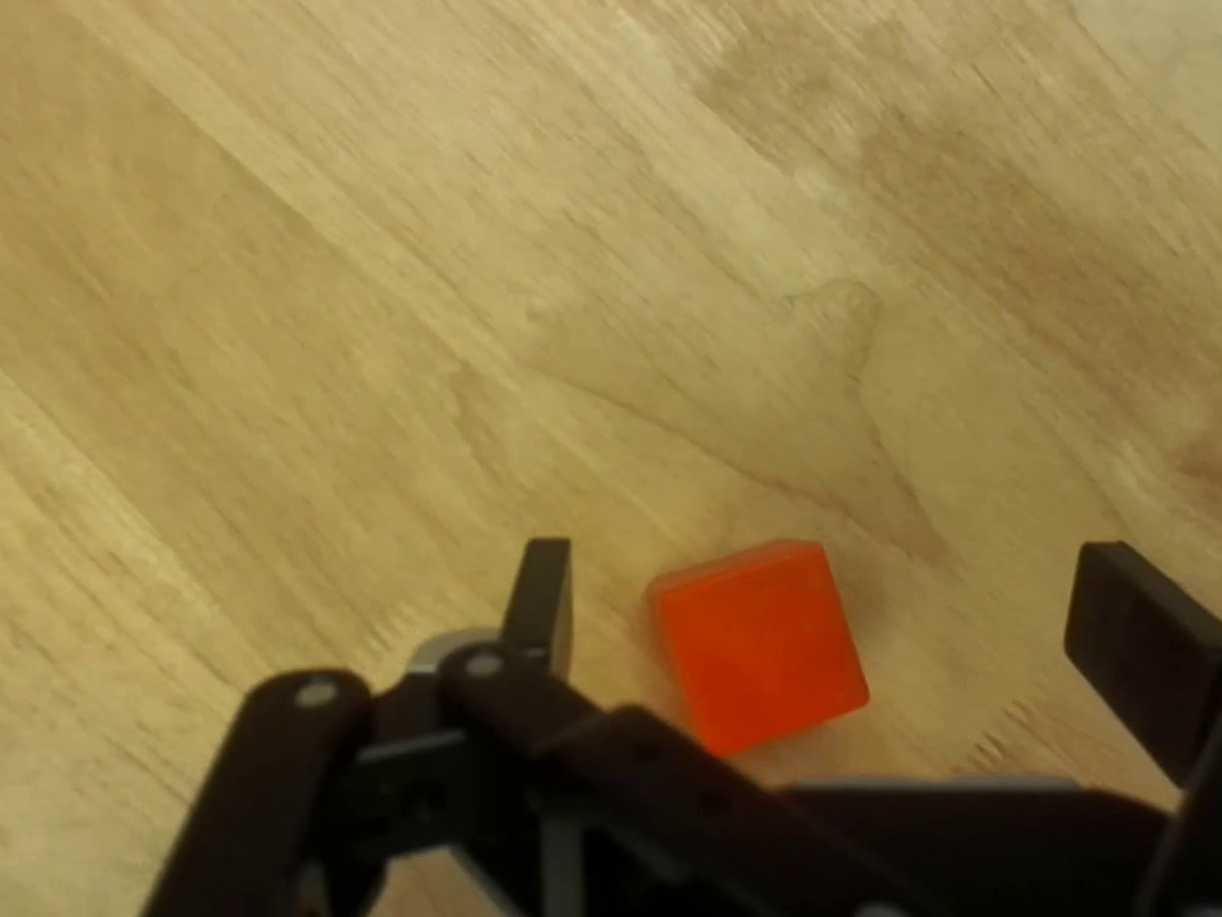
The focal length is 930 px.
[INFO] width (the red-orange block): 33 mm
[INFO] the red-orange block z distance from camera: 173 mm
